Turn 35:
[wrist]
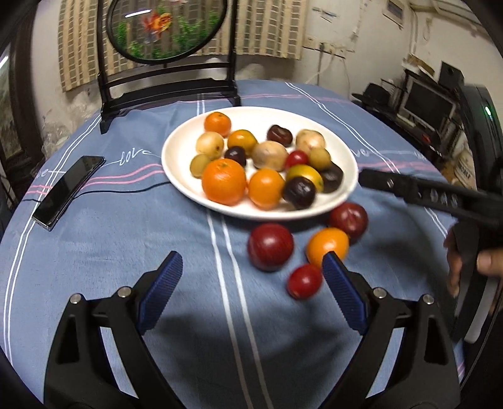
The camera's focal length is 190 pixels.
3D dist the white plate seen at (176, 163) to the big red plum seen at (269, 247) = 156 millimeters
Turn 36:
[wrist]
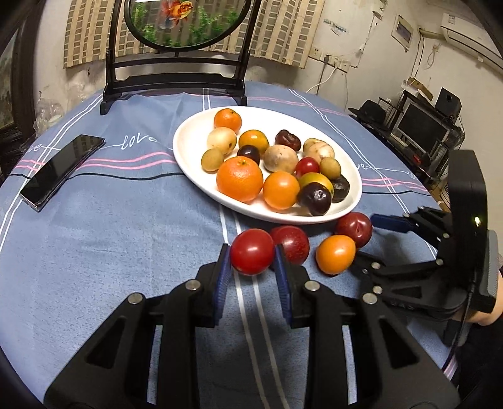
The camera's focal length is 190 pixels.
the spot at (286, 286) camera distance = 81 millimeters
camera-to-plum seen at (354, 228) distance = 168 millimeters
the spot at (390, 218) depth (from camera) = 181 millimeters
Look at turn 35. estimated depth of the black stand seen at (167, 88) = 396 millimeters
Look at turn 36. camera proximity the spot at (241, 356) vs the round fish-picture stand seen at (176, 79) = the spot at (241, 356)
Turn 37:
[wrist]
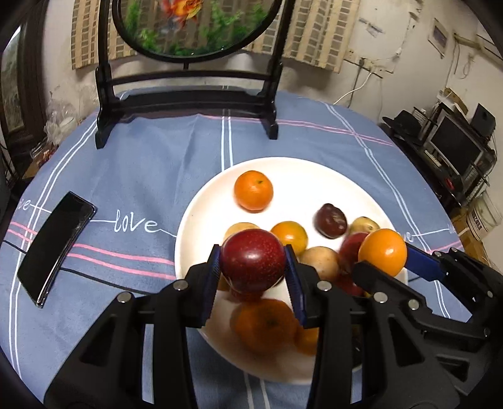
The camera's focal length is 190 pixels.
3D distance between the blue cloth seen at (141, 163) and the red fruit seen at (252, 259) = 234 millimeters
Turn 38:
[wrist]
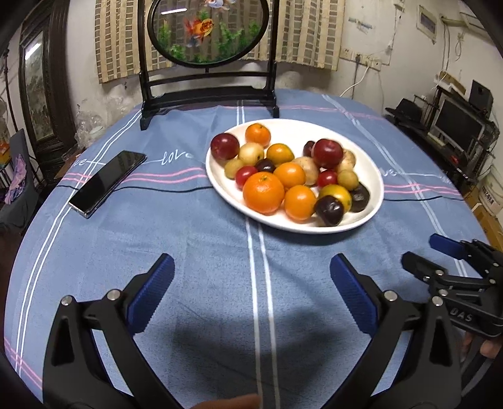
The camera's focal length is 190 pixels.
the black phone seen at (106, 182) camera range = 245 millimeters
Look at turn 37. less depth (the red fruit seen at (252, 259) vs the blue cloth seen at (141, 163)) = the red fruit
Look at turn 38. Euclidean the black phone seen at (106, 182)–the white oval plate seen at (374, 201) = 391 millimeters
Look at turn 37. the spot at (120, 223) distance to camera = 179 millimeters
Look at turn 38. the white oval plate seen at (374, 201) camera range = 212 millimeters
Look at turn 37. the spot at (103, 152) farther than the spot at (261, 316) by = 140 millimeters
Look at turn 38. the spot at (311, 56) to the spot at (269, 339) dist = 1098 millimeters
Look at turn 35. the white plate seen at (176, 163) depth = 221 millimeters
